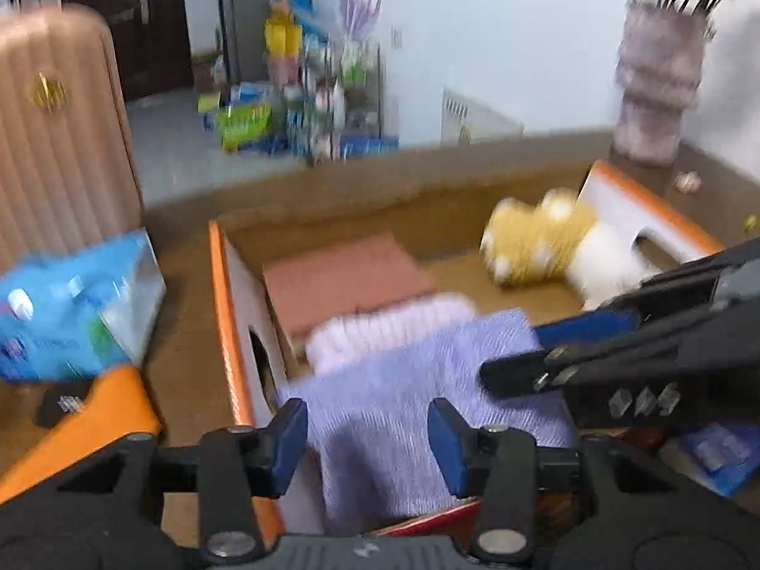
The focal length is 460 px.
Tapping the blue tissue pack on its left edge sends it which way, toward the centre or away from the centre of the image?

Toward the centre

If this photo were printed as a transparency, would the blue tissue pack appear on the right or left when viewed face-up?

Left

